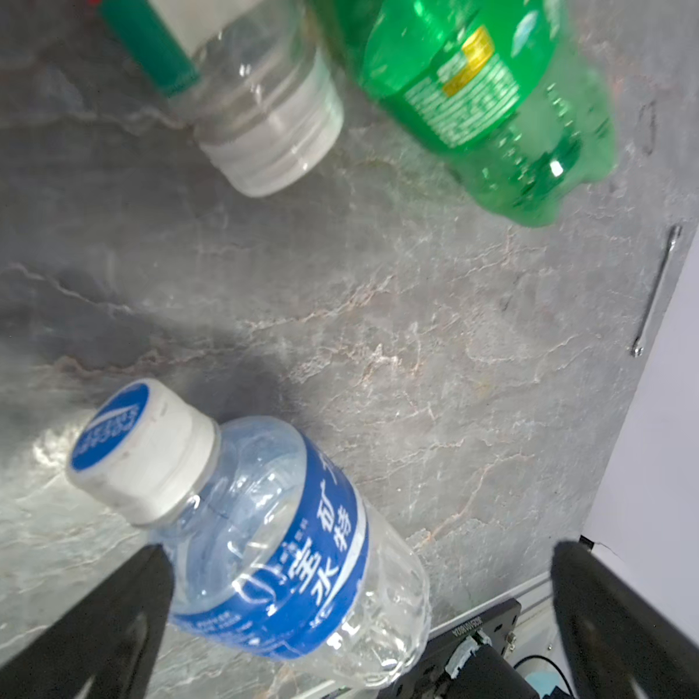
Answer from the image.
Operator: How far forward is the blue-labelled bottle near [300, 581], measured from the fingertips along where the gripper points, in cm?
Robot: 0.8 cm
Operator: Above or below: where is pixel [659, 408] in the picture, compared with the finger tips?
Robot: above
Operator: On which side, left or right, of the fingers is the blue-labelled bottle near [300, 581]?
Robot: left
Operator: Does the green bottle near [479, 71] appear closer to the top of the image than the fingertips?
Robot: yes
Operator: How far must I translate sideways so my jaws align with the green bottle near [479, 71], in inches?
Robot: 1.5 in to the right
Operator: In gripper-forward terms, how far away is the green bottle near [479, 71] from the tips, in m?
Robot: 0.076 m
